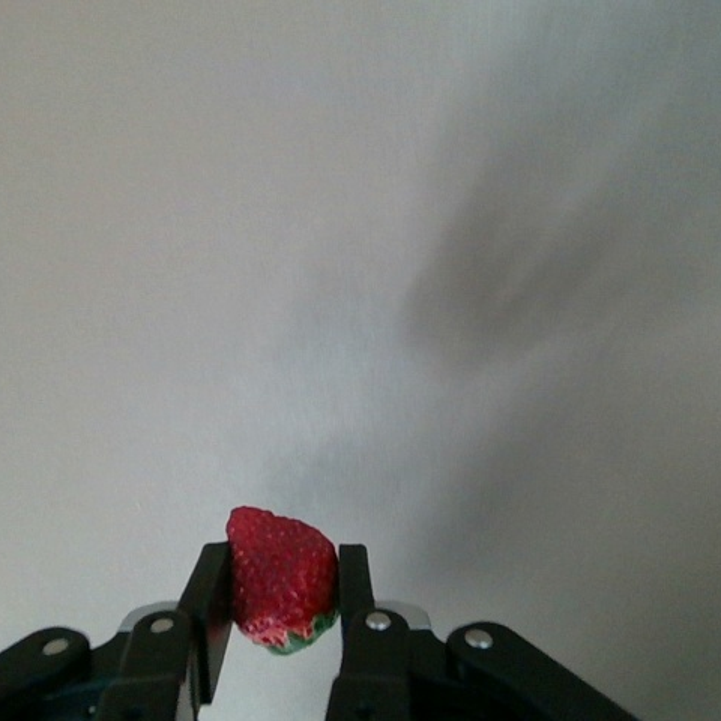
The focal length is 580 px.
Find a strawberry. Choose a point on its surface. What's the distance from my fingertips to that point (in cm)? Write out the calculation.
Where the fingertips would meet: at (285, 574), depth ≈ 16.4 cm
Strawberry: at (281, 580), depth ≈ 14.4 cm
Forward = object depth − fingertip depth = 14.4 − 16.4 = -2.0 cm
Right of the fingertips ≈ 0.0 cm
Down from the fingertips ≈ -0.6 cm
Distance = √(forward² + right² + down²) = √((-2.0)² + 0.0² + (-0.6)²) = 2.1 cm
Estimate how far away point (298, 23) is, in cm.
18.8
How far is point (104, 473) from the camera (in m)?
0.288
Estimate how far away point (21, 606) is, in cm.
35.2
